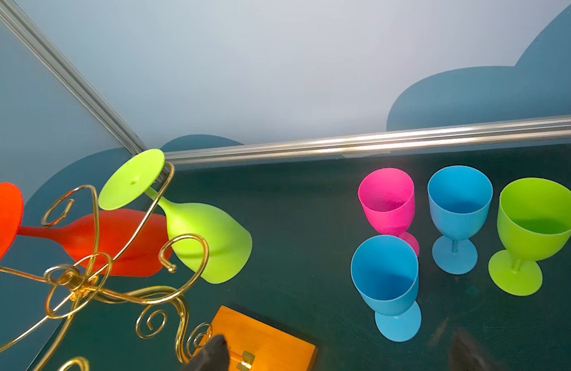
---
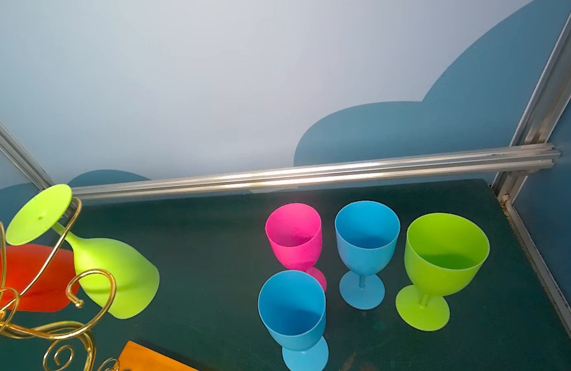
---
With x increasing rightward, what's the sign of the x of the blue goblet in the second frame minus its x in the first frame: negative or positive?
Negative.
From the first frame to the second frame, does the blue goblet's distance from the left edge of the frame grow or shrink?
Shrink.
